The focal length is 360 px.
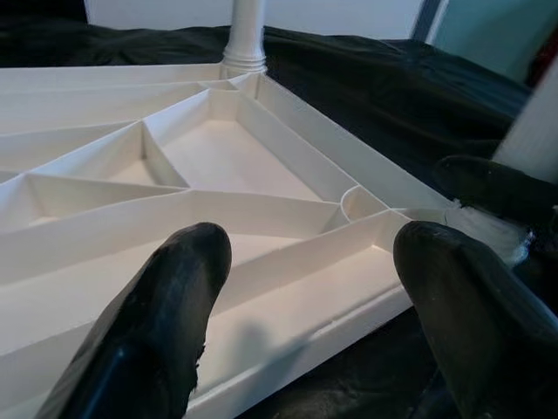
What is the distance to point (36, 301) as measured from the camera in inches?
7.00

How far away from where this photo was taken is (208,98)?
0.371 meters

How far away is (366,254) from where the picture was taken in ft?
0.796

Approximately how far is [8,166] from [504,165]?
0.323 m

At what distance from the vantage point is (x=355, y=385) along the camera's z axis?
0.622 feet

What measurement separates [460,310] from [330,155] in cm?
27.0

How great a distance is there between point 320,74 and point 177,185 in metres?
0.376

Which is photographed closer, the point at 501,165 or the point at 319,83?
the point at 501,165

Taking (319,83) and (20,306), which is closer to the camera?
(20,306)

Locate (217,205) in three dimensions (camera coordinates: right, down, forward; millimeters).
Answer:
(-44, -2, 240)

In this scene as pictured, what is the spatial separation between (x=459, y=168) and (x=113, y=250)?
0.725 feet

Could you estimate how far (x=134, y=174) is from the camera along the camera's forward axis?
0.272 metres

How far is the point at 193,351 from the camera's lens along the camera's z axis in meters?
0.077

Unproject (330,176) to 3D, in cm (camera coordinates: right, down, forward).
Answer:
(3.8, -2.6, 28.7)

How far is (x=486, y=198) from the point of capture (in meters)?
0.217

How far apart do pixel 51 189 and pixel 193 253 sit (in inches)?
7.31

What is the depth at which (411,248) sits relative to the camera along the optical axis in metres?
0.094

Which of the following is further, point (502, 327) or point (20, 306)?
point (20, 306)

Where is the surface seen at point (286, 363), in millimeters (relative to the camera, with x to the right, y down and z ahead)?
(2, 71, 161)

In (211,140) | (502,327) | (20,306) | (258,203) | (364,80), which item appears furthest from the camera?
(364,80)

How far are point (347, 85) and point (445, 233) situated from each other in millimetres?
490

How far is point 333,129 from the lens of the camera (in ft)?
1.089

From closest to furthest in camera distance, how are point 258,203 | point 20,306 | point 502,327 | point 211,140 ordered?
1. point 502,327
2. point 20,306
3. point 258,203
4. point 211,140
